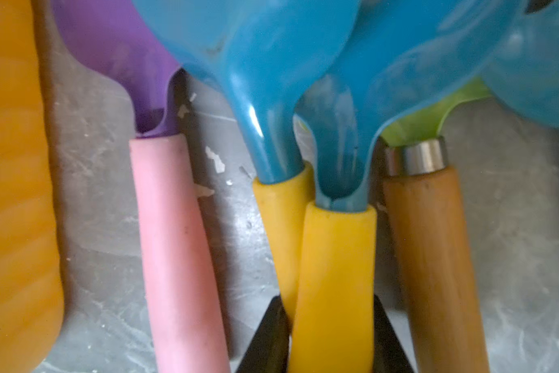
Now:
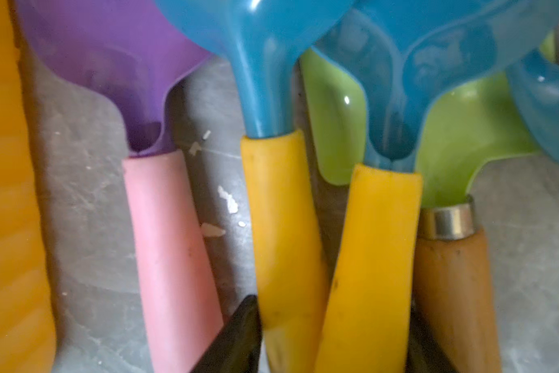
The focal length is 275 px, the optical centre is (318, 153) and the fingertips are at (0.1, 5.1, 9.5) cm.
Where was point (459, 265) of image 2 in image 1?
[429, 198]
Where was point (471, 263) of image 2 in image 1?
[441, 197]
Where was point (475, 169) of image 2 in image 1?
[446, 110]
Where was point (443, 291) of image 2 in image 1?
[414, 225]
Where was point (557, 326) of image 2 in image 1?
[539, 272]
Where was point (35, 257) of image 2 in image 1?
[44, 225]
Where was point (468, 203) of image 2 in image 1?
[438, 140]
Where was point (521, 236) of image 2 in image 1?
[497, 183]
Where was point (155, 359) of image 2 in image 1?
[155, 326]
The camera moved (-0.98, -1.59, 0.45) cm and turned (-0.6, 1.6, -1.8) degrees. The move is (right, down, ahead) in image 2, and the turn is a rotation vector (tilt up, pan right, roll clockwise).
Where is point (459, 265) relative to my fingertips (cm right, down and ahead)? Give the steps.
Match in image 1: (429, 198)
Lens distortion: small
Without the rotation = (429, 198) rotated by (0.6, -1.6, 1.8) degrees = (419, 198)
Shift in y = 198 - 265 = -67 px
Pixels from centre = 198 - 153 = 45 px
Depth = (focal length · move down - pixels from centre · move ahead) / shift = (275 · (-1.59) - 45 · 0.45) / (-67) = (-437.25 - 20.25) / (-67) = -457.5 / (-67) = 6.8 cm
Right of the camera ≈ 3.5 cm
Down from the camera ≈ 2.6 cm
From the fingertips = (right, down, depth) - fingertips = (3.5, 2.6, 6.8) - (0.1, 5.1, 9.5) = (3.4, -2.5, -2.7) cm
If I closed now, would that point be between the fingertips? no
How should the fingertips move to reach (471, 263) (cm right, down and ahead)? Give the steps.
Match in image 1: (441, 197)
Lens distortion: small
Without the rotation = (441, 197) rotated by (0.6, -1.6, 1.8) degrees = (430, 197)
Shift in y = 197 - 263 = -66 px
Pixels from centre = 197 - 153 = 44 px
Depth = (focal length · move down - pixels from centre · move ahead) / shift = (275 · (-1.59) - 44 · 0.45) / (-66) = (-437.25 - 19.8) / (-66) = -457.05 / (-66) = 6.9 cm
Right of the camera ≈ 3.8 cm
Down from the camera ≈ 2.6 cm
From the fingertips = (right, down, depth) - fingertips = (3.8, 2.6, 6.9) - (0.1, 5.1, 9.5) = (3.7, -2.5, -2.6) cm
If I closed now, would that point be between the fingertips? no
